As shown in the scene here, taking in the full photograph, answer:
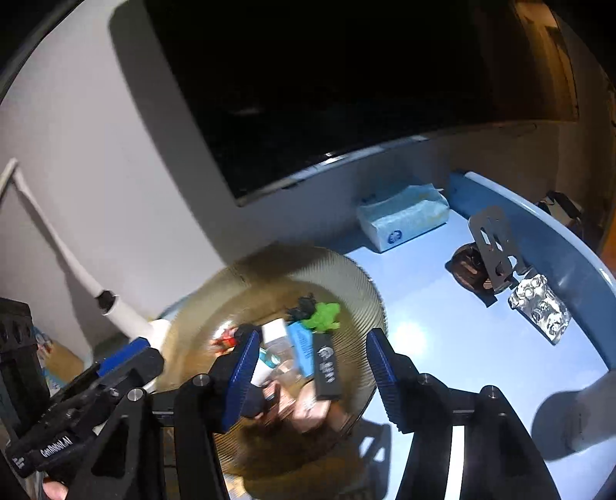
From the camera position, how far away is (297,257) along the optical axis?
304 mm

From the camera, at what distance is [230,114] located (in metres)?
0.171

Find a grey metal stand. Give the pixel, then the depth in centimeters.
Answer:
(497, 246), 21.3 centimeters

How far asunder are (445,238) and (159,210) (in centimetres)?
44.1

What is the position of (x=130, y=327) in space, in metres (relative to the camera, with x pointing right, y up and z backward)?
(-0.315, -0.096, -0.319)

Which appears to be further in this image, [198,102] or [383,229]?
[383,229]

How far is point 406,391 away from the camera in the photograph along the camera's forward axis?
2.82 inches

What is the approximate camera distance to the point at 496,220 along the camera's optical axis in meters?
0.216

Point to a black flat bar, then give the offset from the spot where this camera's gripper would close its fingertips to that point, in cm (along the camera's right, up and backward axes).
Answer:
[327, 365], offset (1.6, -5.6, -9.2)

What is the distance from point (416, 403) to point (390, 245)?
0.978 feet

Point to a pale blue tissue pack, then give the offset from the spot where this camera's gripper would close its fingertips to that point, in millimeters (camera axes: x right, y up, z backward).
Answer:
[402, 215], offset (133, 119, -192)

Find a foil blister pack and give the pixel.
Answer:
(539, 308)

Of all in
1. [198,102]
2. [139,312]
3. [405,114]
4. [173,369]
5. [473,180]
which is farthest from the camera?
[139,312]

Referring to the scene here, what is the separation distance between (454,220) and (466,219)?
0.022 metres

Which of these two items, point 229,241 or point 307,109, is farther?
point 229,241

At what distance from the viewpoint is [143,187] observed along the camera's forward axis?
26.9cm

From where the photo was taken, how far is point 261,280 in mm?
328

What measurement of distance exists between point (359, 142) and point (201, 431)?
0.258 meters

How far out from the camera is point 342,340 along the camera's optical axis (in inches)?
10.52

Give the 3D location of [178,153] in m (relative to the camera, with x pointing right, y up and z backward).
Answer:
(-0.182, 0.164, -0.261)

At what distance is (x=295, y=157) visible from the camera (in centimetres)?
21.3
